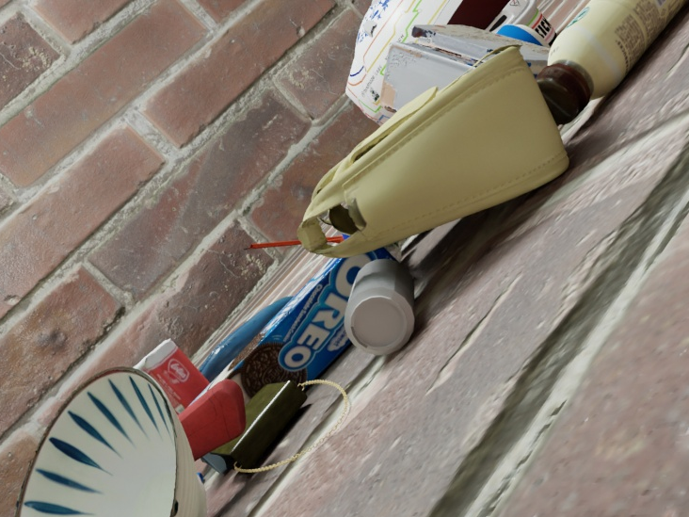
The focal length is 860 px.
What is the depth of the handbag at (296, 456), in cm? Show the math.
Edges: (327, 379), (251, 474)
Actual size: about 8.4 cm
Size in the image = sqrt((327 - 251)^2 + (474 - 379)^2) = 122 px
Distance = focal length * actual size / size in the image = 860 * 8.4 / 122 = 59.2 cm
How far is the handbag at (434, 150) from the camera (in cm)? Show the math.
Edges: (297, 234), (549, 108)
Actual size: about 20.7 cm
Size in the image = sqrt((549 - 297)^2 + (234 - 108)^2) = 282 px
Distance = focal length * actual size / size in the image = 860 * 20.7 / 282 = 63.1 cm
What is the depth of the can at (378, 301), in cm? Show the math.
Edges: (380, 259), (380, 355)
Actual size: about 6.5 cm
Size in the image = 355 - 259 = 96 px
Distance = focal length * actual size / size in the image = 860 * 6.5 / 96 = 58.2 cm
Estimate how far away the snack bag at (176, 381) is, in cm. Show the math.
Edges: (150, 351), (194, 399)
Actual size: about 6.0 cm
Size in the image = sqrt((194 - 150)^2 + (399 - 351)^2) = 65 px
Distance = focal length * actual size / size in the image = 860 * 6.0 / 65 = 79.4 cm
